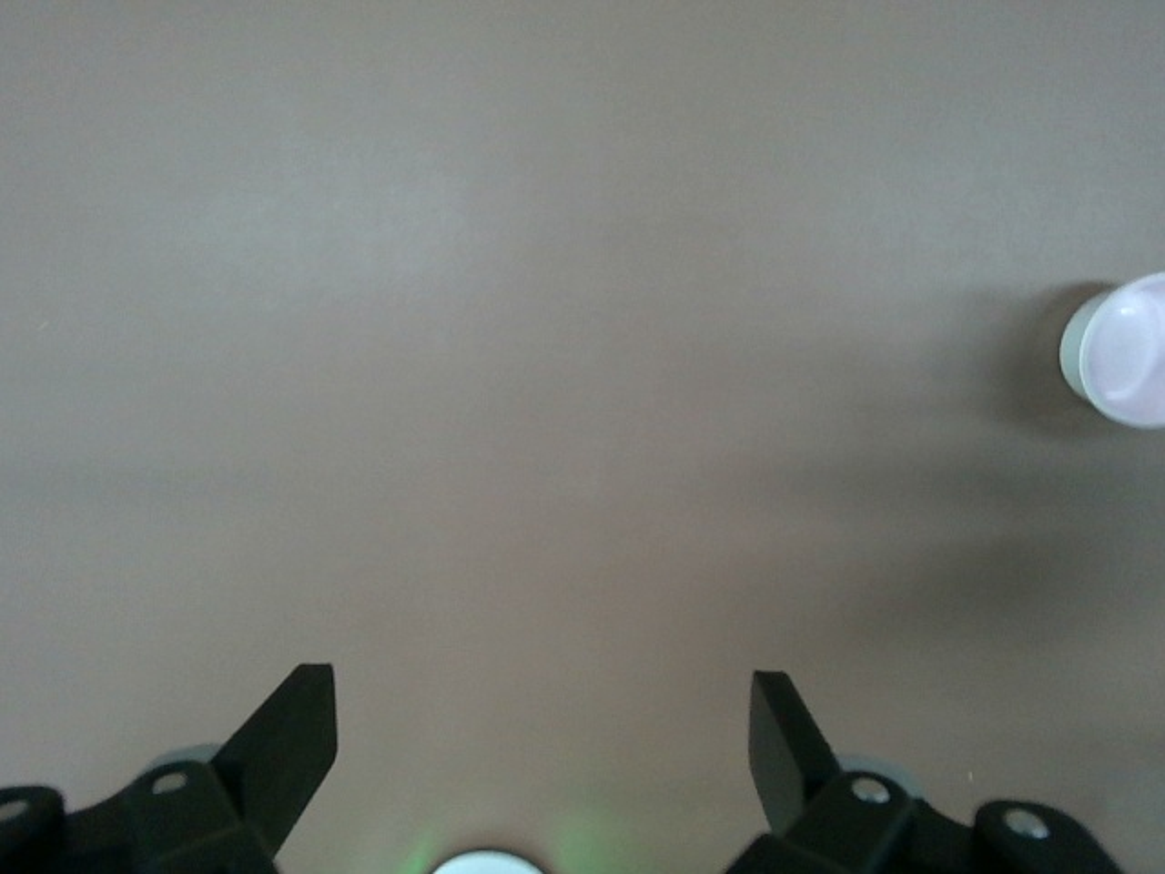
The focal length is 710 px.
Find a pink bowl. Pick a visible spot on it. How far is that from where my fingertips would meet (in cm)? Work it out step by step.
Where the fingertips would meet: pixel (543, 711), depth ~ 16.4 cm
Pink bowl: pixel (1129, 350), depth ~ 58.2 cm
Forward = object depth - fingertip depth = 58.2 - 16.4 = 41.8 cm
Right of the fingertips ~ 46.1 cm
Down from the fingertips ~ -14.1 cm
Straight-line distance = sqrt(forward**2 + right**2 + down**2) = sqrt(41.8**2 + 46.1**2 + (-14.1)**2) = 63.8 cm
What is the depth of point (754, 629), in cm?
65.4
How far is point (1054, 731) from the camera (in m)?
0.67
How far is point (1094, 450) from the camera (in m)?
0.61
